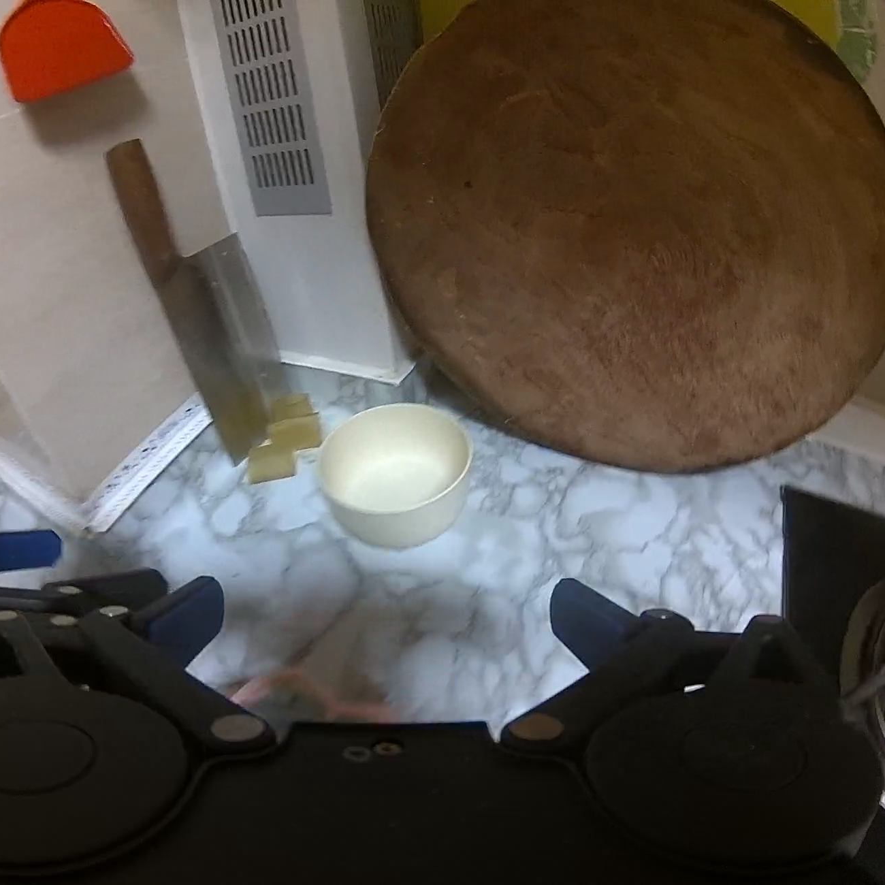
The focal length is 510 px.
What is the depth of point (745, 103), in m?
0.168
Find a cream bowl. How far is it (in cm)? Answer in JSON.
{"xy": [394, 468], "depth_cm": 42.6}
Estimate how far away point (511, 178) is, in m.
0.269
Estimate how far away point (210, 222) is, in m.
0.382
